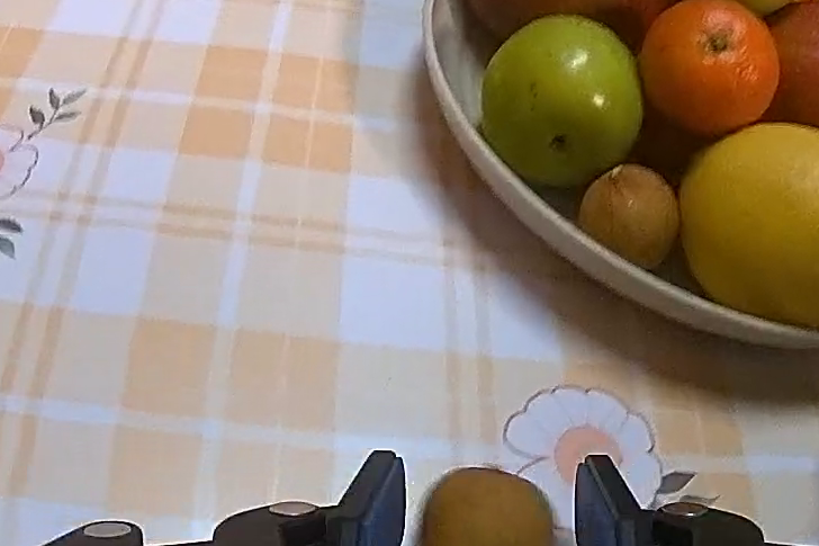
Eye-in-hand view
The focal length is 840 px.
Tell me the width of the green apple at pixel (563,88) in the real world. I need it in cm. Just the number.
4.3
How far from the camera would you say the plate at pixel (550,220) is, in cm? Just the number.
20.4
